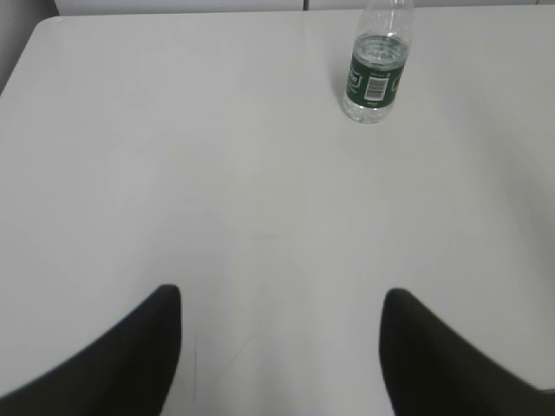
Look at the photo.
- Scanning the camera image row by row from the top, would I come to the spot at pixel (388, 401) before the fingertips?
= no
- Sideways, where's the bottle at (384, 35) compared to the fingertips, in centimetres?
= 10.4 right
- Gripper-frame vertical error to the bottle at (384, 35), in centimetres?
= 6.7 up
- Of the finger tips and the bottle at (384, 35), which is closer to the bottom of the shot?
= the finger tips
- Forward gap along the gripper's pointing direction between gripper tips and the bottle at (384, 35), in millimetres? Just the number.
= 364
